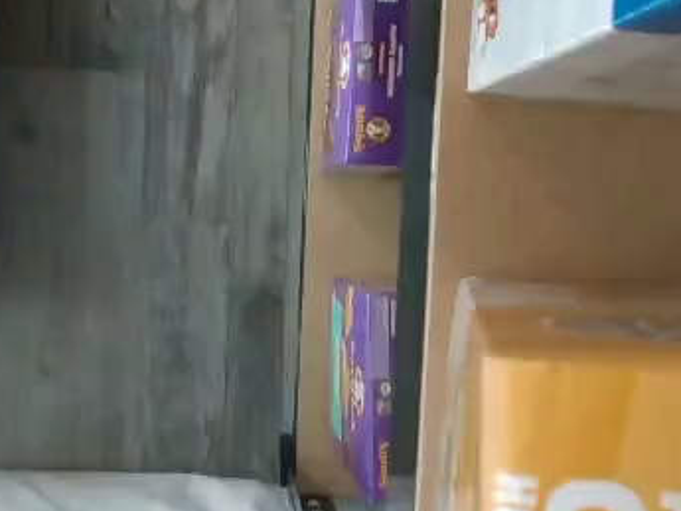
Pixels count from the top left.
Q1. Quick one: depth of pixel 346,127?
[A] 19.4 cm
[B] 39.5 cm
[C] 80.2 cm
A1. C

Q2. Depth to pixel 216,168, please.
[A] 53.9 cm
[B] 105.6 cm
A2. B

Q3. I need to know if pixel 226,99 is closer than 40 cm to the camera.
[A] No
[B] Yes
A3. A

